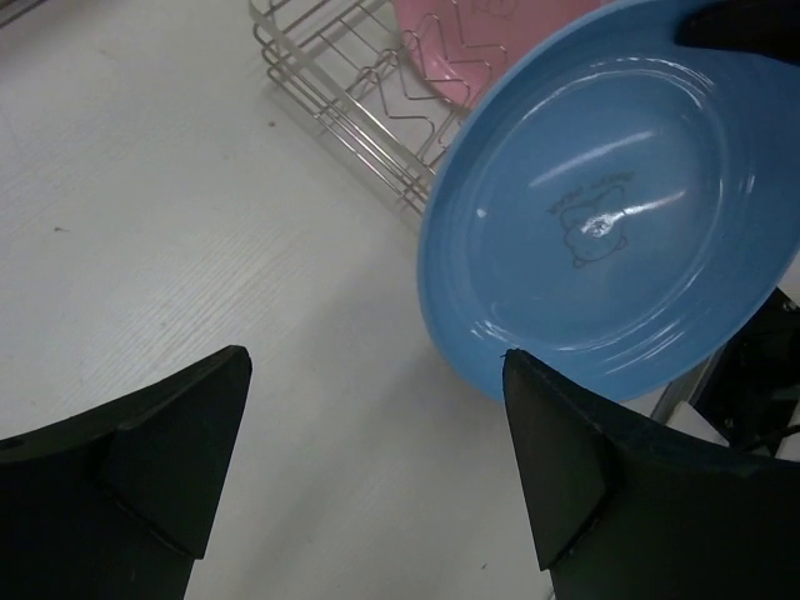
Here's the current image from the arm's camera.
Horizontal move in the image needed to bring the pink plate located at (463, 43) to the blue plate located at (613, 224): right.
In image terms, the vertical direction the pink plate located at (463, 43) must move to reach the blue plate located at (613, 224) is down.
toward the blue plate located at (613, 224), the camera-relative depth direction for the pink plate located at (463, 43): closer
